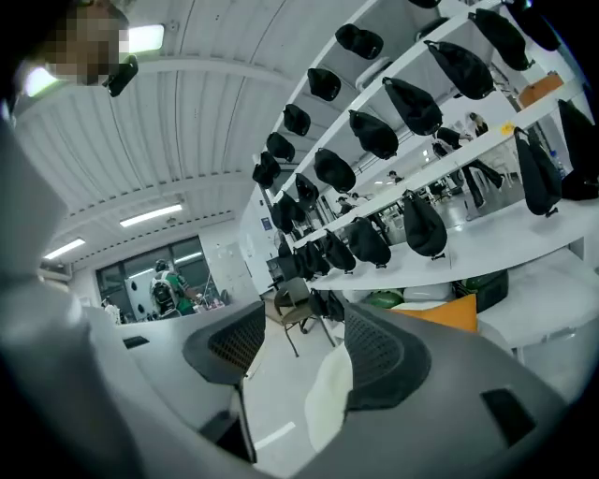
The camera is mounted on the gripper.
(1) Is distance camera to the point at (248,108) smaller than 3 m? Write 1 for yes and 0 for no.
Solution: 1
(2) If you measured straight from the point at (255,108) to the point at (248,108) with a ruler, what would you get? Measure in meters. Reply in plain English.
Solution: 0.09 m
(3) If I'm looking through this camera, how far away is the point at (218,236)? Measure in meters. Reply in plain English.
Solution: I'd estimate 3.66 m.
